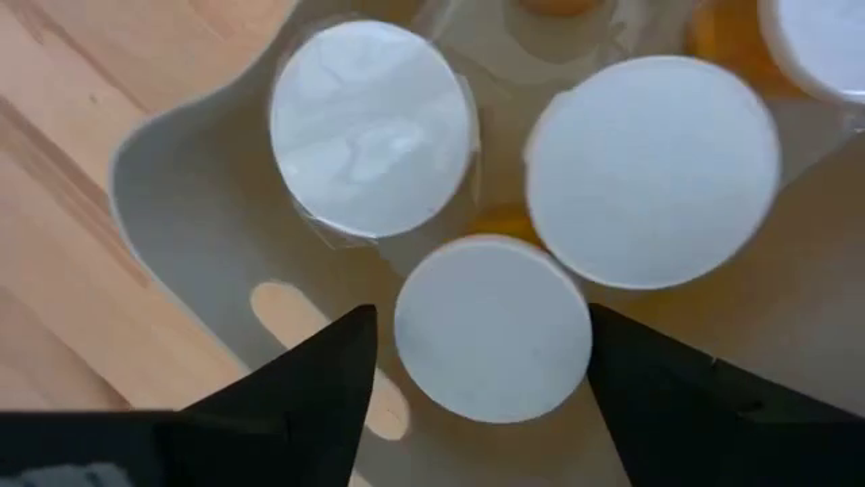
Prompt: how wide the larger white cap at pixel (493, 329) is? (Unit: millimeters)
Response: 44

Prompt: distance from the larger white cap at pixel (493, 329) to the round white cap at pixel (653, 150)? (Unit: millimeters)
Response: 48

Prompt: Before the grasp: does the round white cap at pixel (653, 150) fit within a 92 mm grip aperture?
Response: yes

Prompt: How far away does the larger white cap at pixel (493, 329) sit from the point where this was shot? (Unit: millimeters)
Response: 95

